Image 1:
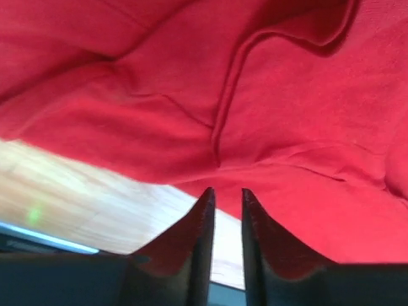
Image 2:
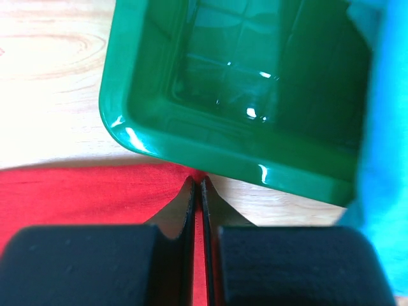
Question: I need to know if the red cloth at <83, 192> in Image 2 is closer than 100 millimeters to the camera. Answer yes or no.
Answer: no

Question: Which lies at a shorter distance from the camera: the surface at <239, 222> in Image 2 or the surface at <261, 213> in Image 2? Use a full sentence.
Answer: Between the surface at <239, 222> in Image 2 and the surface at <261, 213> in Image 2, the one more in the foreground is the surface at <239, 222> in Image 2.

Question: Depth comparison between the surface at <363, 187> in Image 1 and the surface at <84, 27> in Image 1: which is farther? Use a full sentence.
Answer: When the surface at <363, 187> in Image 1 and the surface at <84, 27> in Image 1 are compared by camera distance, the farther is the surface at <363, 187> in Image 1.

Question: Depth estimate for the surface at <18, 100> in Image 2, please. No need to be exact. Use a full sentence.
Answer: Judging by eye, the surface at <18, 100> in Image 2 is 153 millimeters from the camera.

